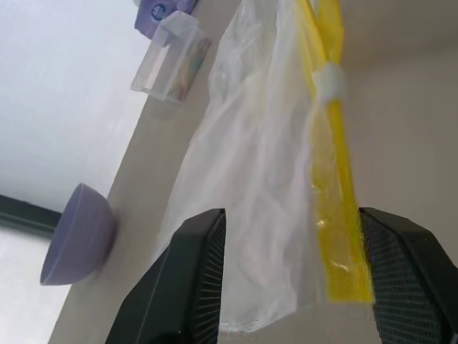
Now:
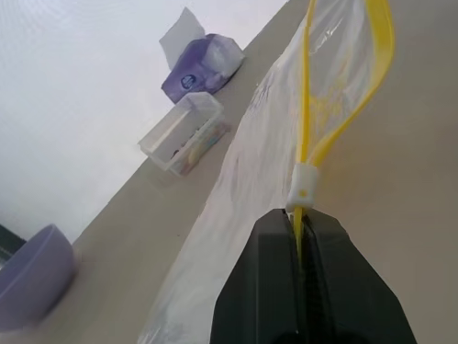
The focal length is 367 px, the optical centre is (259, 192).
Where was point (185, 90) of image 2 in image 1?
[158, 21]
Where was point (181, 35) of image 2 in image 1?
out of view
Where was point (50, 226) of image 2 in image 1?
[80, 185]
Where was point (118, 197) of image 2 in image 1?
[132, 145]
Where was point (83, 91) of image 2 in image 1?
[63, 56]
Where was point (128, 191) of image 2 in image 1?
[138, 136]
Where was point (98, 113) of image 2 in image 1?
[85, 74]
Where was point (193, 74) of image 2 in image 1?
[161, 2]
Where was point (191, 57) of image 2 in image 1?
out of view
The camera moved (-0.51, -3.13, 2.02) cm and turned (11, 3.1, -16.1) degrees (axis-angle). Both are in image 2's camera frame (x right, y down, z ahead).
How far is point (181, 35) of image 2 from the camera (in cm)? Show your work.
Same point in image 1: out of view, so can't triangulate
Depth ~ 60.5 cm
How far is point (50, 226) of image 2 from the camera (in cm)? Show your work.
Same point in image 1: (80, 185)
Lens distortion: small
Corrected for the turn = (80, 185) rotated by (-11, -3.1, 16.1) degrees = (54, 202)
Shift in y = 202 - 226 = -24 px
Pixels from centre = 202 - 192 = 10 px
Depth = (focal length * move down - pixels from centre * move ahead) / shift = (367 * (-3.13) - 10 * 2.02) / (-24) = (-1148.71 - 20.2) / (-24) = -1168.91 / (-24) = 48.7 cm
